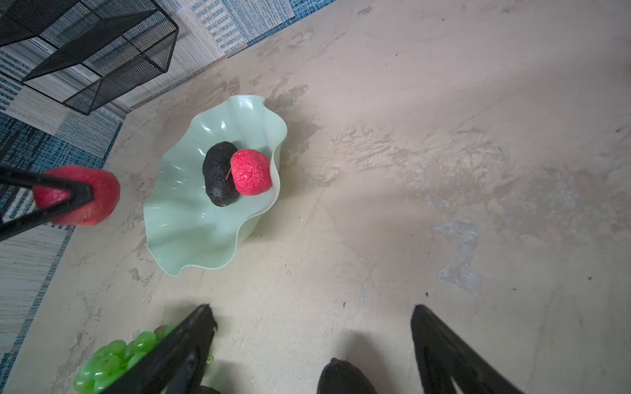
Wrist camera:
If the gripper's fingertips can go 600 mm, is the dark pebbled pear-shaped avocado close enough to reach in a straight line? Yes.
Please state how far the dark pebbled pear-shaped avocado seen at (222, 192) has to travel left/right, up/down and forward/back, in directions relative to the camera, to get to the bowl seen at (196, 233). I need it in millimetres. 46 mm to the left, 55 mm down, 20 mm forward.
